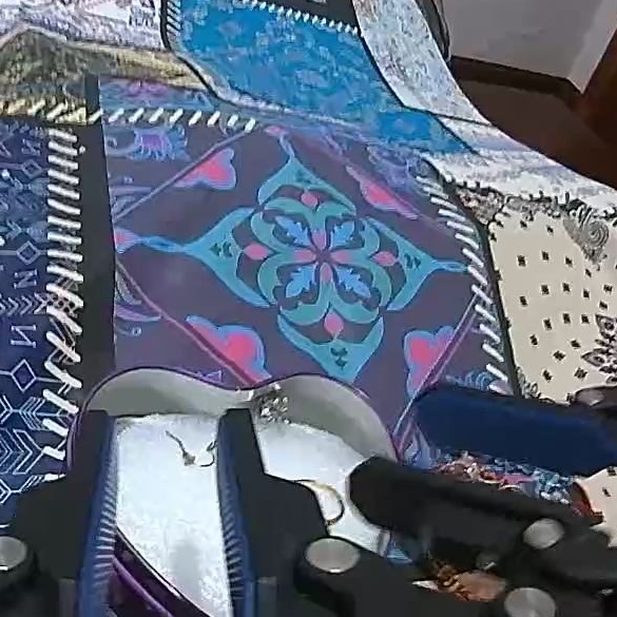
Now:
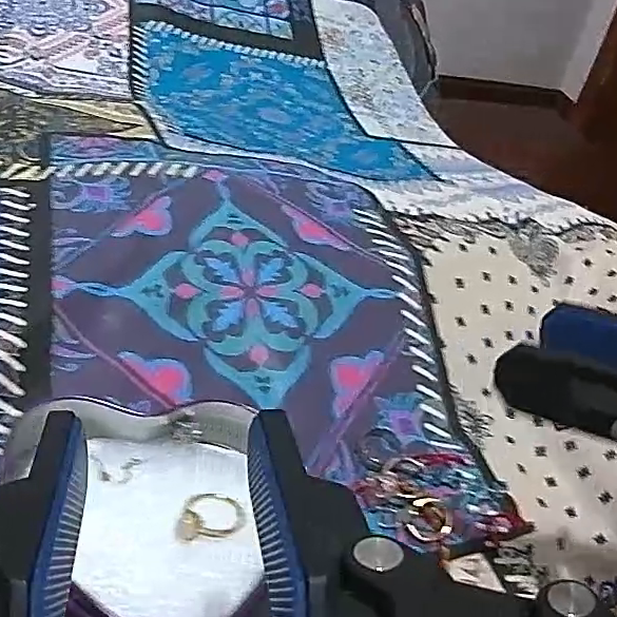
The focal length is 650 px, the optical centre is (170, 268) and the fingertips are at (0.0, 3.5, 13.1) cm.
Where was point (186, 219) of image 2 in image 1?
[251, 174]
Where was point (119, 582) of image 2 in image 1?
[216, 583]
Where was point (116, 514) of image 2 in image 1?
[199, 500]
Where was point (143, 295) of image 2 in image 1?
[211, 254]
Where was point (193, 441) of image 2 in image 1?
[281, 419]
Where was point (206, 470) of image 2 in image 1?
[295, 453]
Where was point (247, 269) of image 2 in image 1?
[318, 231]
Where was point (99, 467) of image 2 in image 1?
[175, 450]
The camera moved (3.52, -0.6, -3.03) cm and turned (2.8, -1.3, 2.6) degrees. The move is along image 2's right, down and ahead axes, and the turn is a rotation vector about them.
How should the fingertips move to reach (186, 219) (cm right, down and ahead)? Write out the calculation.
Same point in image 1: (251, 174)
Lens distortion: small
With the camera's turn undone = (251, 174) rotated by (-2.8, 1.3, -2.6) degrees = (262, 202)
Shift in x = 262 - 186 = 76 px
Pixels from centre = 262 - 170 = 92 px
Depth = (focal length * move right - pixels from centre * move ahead) / shift = (650 * 3.52 - 92 * (-3.03)) / 76 = (2288 - (-278.76)) / 76 = 2566.76 / 76 = 33.8 cm
Right of the camera = (x - centre x) * depth / focal length = (186 - 170) * 33.8 / 650 = 0.8 cm
Down from the camera = (y - centre y) * depth / focal length = (219 - 268) * 33.8 / 650 = -2.5 cm
From the fingertips = (right, down, depth) - fingertips = (0.8, -2.5, 33.8) - (0.0, 3.5, 13.1) = (0.8, -6.0, 20.7) cm
Is that point where the fingertips would close? no
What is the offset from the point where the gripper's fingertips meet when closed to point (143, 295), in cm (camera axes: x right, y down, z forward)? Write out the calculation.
Same point in image 1: (211, 254)
Lens distortion: small
With the camera's turn undone = (211, 254) rotated by (-2.8, 1.3, -2.6) degrees = (226, 284)
Shift in x = 226 - 143 = 83 px
Pixels from centre = 226 - 170 = 56 px
Depth = (focal length * move right - pixels from centre * move ahead) / shift = (650 * 3.52 - 56 * (-3.03)) / 83 = (2288 - (-169.68)) / 83 = 2457.68 / 83 = 29.6 cm
Right of the camera = (x - centre x) * depth / focal length = (143 - 170) * 29.6 / 650 = -1.2 cm
Down from the camera = (y - centre y) * depth / focal length = (295 - 268) * 29.6 / 650 = 1.2 cm
From the fingertips = (right, down, depth) - fingertips = (-1.2, 1.2, 29.6) - (0.0, 3.5, 13.1) = (-1.2, -2.3, 16.5) cm
Is that point where the fingertips would close? no
